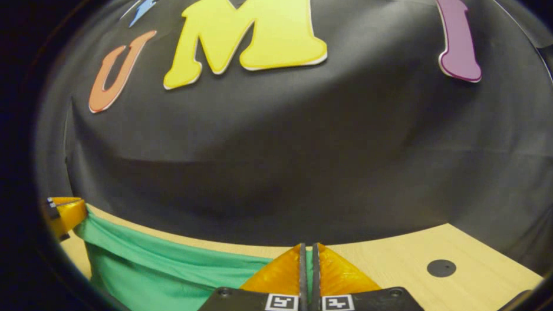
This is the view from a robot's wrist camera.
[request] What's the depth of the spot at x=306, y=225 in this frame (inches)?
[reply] 13.3 in.
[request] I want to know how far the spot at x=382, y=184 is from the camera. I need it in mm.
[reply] 291 mm.
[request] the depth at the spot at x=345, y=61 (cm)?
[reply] 25.1 cm.
